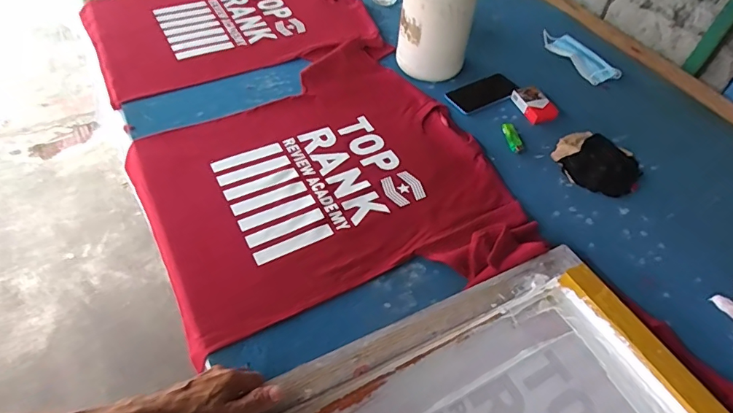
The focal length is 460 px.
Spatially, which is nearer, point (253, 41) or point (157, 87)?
point (157, 87)

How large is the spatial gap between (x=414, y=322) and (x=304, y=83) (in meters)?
0.578

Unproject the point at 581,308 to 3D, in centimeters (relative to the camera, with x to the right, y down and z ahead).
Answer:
(31.2, 14.8, 66.7)

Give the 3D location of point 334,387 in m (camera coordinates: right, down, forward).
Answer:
(-0.039, 0.217, 0.550)

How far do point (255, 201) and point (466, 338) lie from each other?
40.4cm

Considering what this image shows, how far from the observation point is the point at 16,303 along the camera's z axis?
1.570 m

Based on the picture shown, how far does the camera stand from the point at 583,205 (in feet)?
2.704

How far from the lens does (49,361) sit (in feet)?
4.731

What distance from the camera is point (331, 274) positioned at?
692mm

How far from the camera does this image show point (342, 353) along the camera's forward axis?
57.1 cm

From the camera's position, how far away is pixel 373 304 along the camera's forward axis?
66.8cm

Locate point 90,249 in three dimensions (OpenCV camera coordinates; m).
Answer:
(-1.030, 0.159, 1.710)

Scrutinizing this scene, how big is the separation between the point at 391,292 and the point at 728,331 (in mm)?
503

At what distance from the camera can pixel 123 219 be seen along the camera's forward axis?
5.936ft

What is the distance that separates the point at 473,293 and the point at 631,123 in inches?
23.77

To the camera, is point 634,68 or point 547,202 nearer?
point 547,202

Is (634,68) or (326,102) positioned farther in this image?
(634,68)

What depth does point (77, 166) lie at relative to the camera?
6.364 feet

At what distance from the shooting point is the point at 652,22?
128.1 cm

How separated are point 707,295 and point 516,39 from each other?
0.694 m

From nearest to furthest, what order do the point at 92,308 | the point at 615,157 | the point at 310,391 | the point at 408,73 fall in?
the point at 310,391
the point at 615,157
the point at 408,73
the point at 92,308

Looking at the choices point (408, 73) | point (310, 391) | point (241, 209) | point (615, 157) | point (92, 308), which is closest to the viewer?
point (310, 391)

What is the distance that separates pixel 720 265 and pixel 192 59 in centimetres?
109.3
